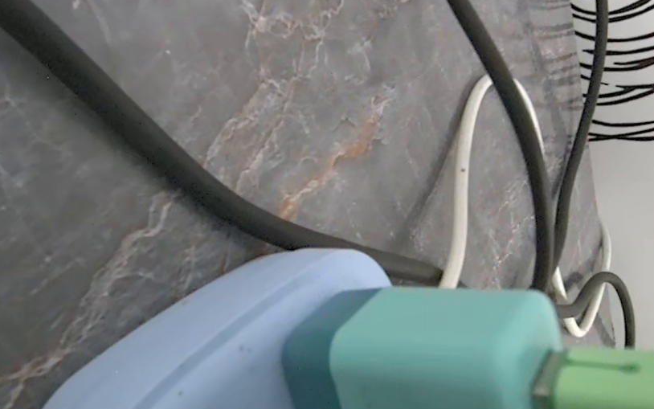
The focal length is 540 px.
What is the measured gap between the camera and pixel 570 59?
38.7 centimetres

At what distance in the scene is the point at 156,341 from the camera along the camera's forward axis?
0.099 meters

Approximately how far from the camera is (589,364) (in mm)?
88

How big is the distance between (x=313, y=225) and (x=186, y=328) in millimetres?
71

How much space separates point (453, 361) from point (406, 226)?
124 millimetres

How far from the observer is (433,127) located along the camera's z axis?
0.230m

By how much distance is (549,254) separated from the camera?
23.3 cm

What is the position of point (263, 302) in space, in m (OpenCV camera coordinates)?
(-0.013, 0.019, 0.107)

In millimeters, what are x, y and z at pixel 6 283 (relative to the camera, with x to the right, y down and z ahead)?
(-60, 14, 96)

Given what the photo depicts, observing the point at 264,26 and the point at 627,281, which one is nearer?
the point at 264,26

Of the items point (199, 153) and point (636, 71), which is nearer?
point (199, 153)

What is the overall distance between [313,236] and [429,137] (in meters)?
0.090

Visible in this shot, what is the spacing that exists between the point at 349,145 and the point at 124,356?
0.107 meters

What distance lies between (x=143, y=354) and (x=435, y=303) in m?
0.054

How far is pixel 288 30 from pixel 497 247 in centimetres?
16.1

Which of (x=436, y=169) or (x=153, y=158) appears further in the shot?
(x=436, y=169)

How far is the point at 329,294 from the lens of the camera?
117mm

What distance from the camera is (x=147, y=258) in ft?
0.391

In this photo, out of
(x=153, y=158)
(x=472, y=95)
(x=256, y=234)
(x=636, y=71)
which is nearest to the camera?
(x=153, y=158)

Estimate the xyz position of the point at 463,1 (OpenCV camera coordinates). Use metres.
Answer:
(0.051, -0.072, 0.212)

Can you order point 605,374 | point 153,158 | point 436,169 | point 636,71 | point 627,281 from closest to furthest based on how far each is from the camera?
point 605,374 → point 153,158 → point 436,169 → point 636,71 → point 627,281

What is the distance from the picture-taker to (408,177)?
0.693 ft

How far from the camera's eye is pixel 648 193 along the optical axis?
0.455 m
